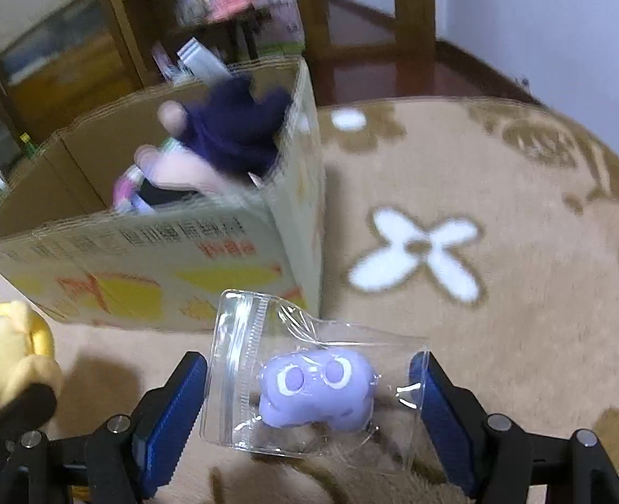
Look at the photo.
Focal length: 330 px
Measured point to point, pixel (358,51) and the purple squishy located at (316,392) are 200.9 cm apart.
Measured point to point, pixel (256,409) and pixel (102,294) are 13.5 cm apart.
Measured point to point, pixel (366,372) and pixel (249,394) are 4.2 cm apart.
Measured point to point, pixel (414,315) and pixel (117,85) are 141.6 cm apart.
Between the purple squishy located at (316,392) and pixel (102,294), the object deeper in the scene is pixel (102,294).
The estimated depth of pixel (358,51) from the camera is 167.1 cm.
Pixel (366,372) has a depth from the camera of 10.2 cm.
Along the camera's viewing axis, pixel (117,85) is 106.1 cm out.
